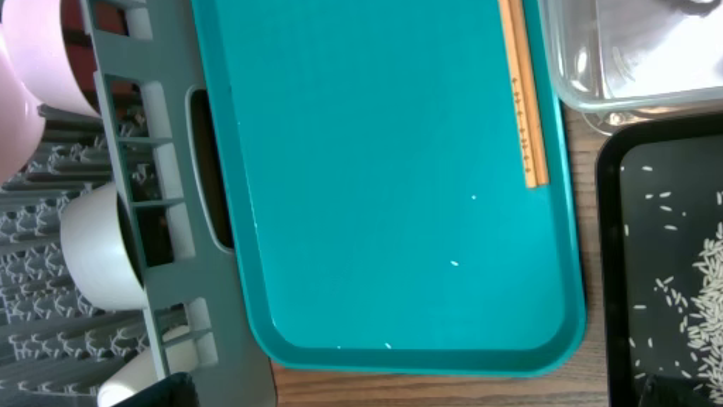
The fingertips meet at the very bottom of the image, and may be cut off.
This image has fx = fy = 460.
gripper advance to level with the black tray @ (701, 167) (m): 0.184
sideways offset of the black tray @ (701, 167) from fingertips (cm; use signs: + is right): 16.3
